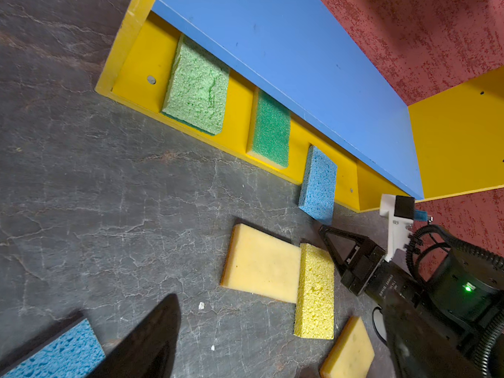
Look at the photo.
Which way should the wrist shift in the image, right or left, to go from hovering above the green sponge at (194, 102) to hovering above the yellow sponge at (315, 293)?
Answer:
right
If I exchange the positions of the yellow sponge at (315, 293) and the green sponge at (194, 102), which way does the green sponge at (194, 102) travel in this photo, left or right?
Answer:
right
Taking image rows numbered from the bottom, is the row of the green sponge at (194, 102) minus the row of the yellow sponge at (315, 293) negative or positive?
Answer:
positive
